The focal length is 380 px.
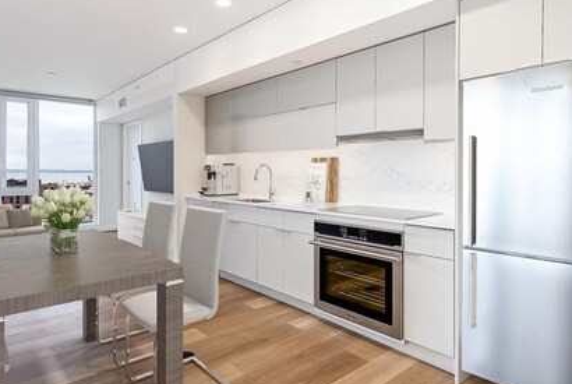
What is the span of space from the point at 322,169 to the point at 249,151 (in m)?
0.97

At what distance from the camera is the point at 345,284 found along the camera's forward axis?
122 inches

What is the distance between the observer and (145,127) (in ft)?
22.8

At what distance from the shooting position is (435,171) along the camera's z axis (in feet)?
10.4

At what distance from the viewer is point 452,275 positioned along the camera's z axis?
2.45 metres

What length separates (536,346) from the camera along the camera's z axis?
6.97 feet

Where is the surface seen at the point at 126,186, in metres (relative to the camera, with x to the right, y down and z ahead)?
(-3.41, -0.13, 7.90)

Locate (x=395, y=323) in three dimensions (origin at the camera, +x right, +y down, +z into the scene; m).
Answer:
(0.73, 0.89, 2.73)

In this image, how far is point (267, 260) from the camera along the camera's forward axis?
3.79m

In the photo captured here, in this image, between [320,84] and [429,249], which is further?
[320,84]

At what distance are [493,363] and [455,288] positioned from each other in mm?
425

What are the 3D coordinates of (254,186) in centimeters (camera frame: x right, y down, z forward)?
(-41, -8, 477)

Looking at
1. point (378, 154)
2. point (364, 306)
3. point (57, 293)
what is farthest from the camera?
point (378, 154)

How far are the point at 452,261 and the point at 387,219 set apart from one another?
1.57ft

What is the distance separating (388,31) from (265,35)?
1.13 metres

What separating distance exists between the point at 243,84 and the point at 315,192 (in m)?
1.54

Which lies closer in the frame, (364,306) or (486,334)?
(486,334)

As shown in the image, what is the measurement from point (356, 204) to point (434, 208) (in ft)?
2.40

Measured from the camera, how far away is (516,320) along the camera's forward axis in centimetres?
217

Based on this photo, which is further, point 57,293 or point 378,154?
point 378,154

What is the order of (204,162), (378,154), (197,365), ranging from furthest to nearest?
(204,162) > (378,154) > (197,365)

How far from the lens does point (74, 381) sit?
2220mm

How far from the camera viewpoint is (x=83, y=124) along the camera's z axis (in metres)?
7.58
